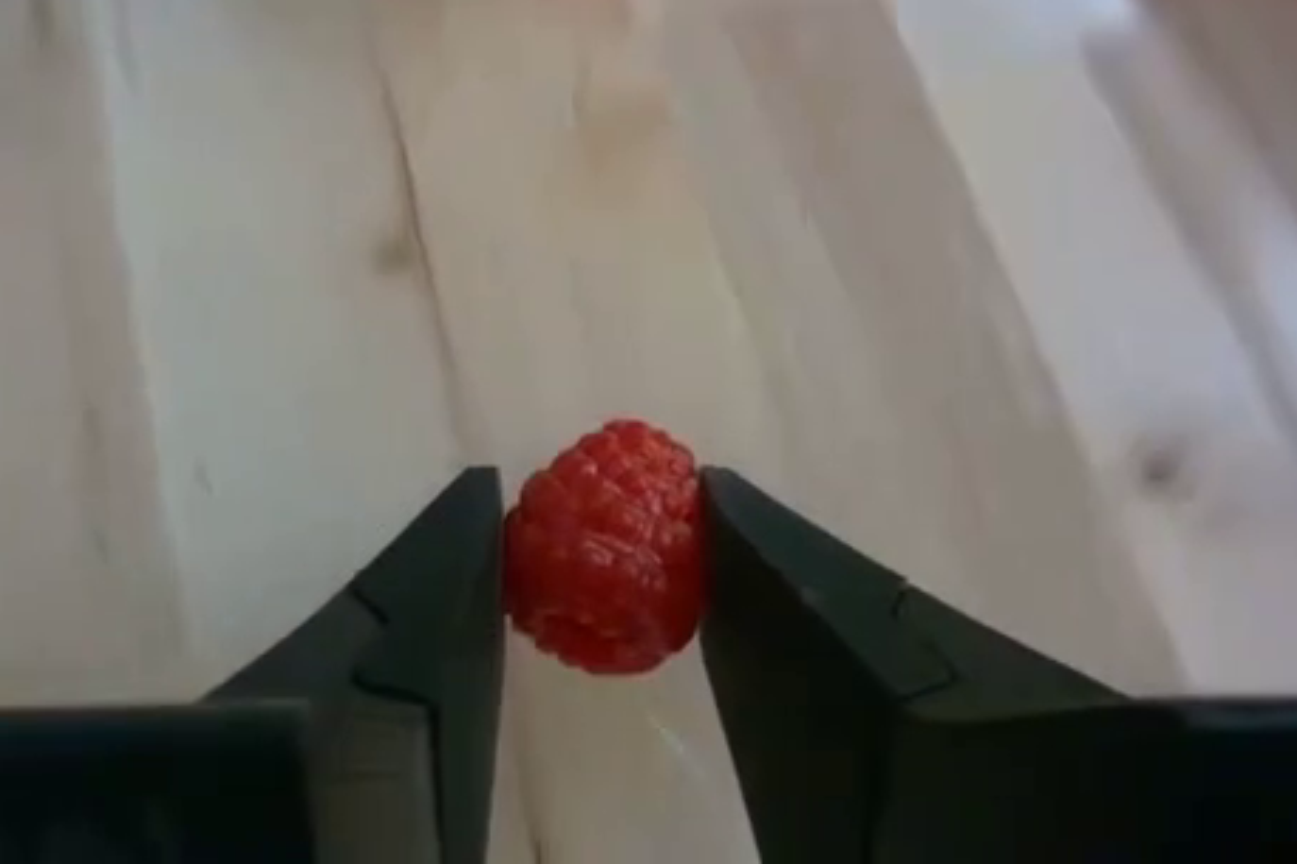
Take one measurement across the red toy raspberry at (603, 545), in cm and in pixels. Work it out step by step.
Actual size ≈ 2.7 cm
Edges: (603, 426), (603, 672)
Size in the image = 672 − 426 = 246 px
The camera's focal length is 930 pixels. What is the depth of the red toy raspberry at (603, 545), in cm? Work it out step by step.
Depth = focal length × actual size / size in the image = 930 × 2.7 / 246 = 10.2 cm
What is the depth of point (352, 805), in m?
0.04
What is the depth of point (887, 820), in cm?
6.2
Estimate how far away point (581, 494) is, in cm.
10.0
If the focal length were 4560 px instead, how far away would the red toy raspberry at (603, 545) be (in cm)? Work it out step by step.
Depth = focal length × actual size / size in the image = 4560 × 2.7 / 246 = 50.0 cm
